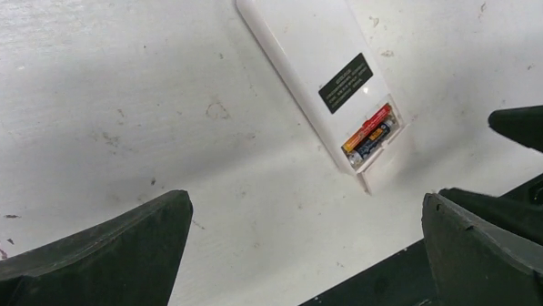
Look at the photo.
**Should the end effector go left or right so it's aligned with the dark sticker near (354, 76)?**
right

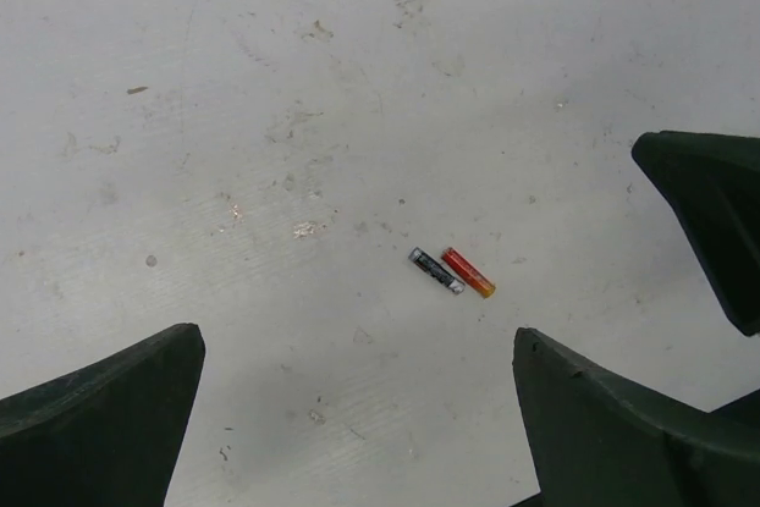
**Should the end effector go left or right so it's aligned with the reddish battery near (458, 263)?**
right

